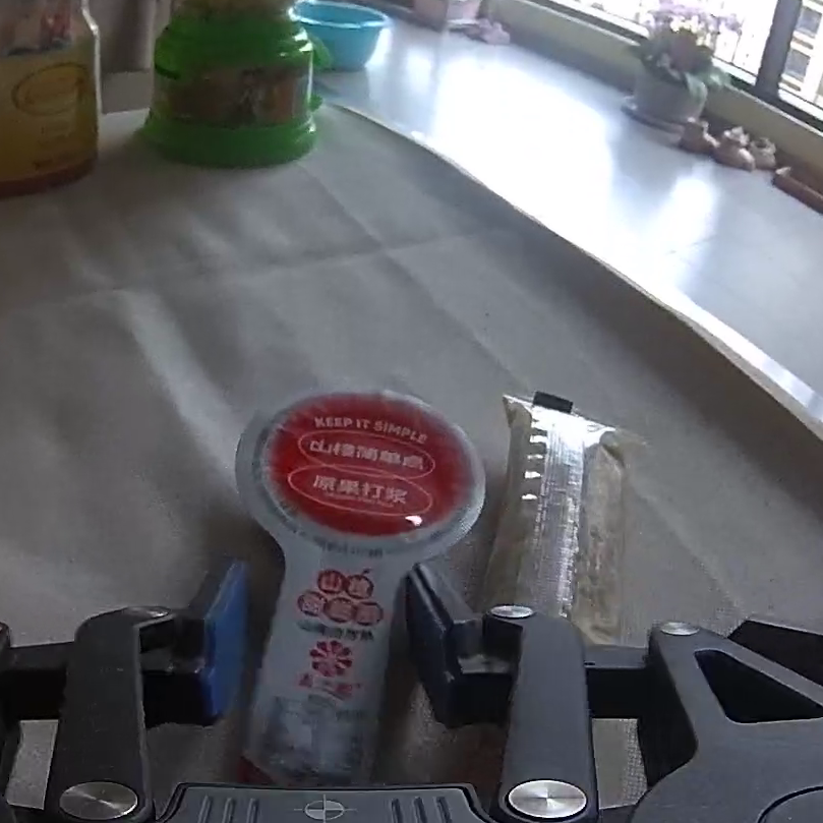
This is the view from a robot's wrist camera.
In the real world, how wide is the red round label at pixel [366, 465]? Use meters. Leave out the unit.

0.049

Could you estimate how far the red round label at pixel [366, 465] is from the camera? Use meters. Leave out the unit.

0.176

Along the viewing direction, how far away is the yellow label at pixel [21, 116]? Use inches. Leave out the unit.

11.1

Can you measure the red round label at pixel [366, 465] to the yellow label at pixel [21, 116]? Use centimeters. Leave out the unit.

21.5

